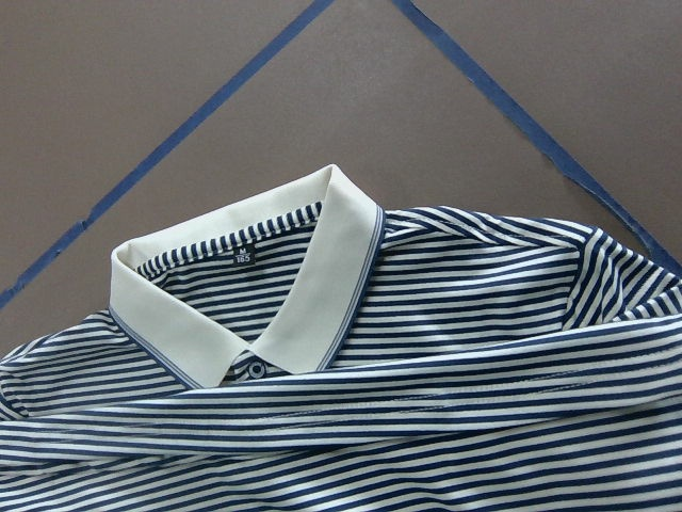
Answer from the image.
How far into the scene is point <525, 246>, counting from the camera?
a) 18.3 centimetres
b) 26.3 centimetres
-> b
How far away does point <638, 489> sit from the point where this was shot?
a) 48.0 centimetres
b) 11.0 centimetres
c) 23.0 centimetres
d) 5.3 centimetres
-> c
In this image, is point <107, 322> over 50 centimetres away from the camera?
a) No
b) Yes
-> a
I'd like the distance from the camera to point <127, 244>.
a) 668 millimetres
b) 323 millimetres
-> b
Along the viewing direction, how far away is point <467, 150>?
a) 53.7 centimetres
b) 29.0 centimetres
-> b
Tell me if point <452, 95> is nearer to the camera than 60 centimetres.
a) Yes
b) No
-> a
